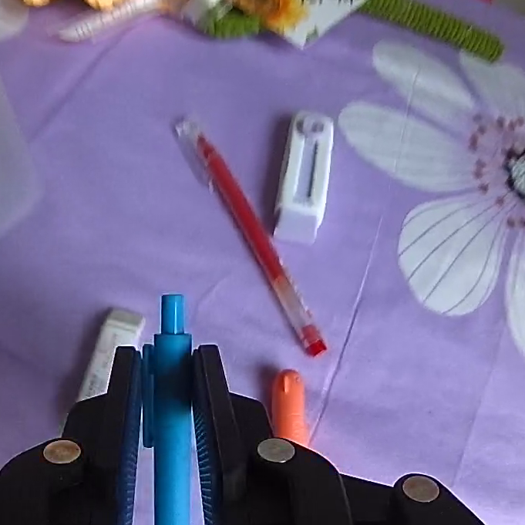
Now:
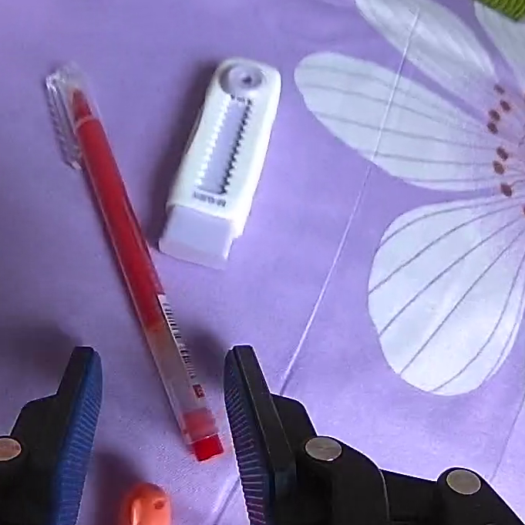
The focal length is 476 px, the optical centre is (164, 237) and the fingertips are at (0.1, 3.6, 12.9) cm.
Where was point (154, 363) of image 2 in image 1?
[279, 302]
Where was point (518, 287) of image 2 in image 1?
[495, 250]
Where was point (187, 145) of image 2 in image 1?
[282, 171]
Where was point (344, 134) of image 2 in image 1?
[374, 159]
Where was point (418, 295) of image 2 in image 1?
[428, 256]
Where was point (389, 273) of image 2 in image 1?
[410, 243]
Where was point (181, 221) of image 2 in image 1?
[286, 217]
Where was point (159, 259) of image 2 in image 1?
[274, 240]
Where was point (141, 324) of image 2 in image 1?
[268, 279]
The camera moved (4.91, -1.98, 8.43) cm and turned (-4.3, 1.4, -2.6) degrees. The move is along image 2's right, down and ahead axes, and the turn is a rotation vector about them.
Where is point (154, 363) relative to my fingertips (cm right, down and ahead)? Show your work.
Same point in image 1: (279, 302)
Lens distortion: small
Without the rotation = (279, 302) rotated by (4.3, -1.4, 2.6) degrees = (264, 270)
Shift in x = 264 - 154 = 110 px
Pixels from centre = 264 - 164 = 100 px
Depth = (focal length · move right - pixels from centre · move ahead) / shift = (476 · 4.91 - 100 · 8.43) / 110 = (2337.16 - 843) / 110 = 1494.16 / 110 = 13.6 cm
Right of the camera = (x - centre x) · depth / focal length = (154 - 164) · 13.6 / 476 = -0.3 cm
Down from the camera = (y - centre y) · depth / focal length = (363 - 237) · 13.6 / 476 = 3.6 cm
Offset = (right, down, depth) - fingertips = (-0.3, 3.6, 13.6) - (0.1, 3.6, 12.9) = (-0.4, 0.0, 0.7) cm
Between the fingers? maybe
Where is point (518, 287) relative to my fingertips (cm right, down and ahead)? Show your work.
Same point in image 1: (495, 250)
Lens distortion: too large to triangulate
Estimated depth ≈ 13.8 cm
Right of the camera ≈ 12.9 cm
Down from the camera ≈ 1.9 cm
Offset = (right, down, depth) - fingertips = (12.9, 1.9, 13.8) - (0.1, 3.6, 12.9) = (12.8, -1.7, 0.9) cm
Between the fingers? no
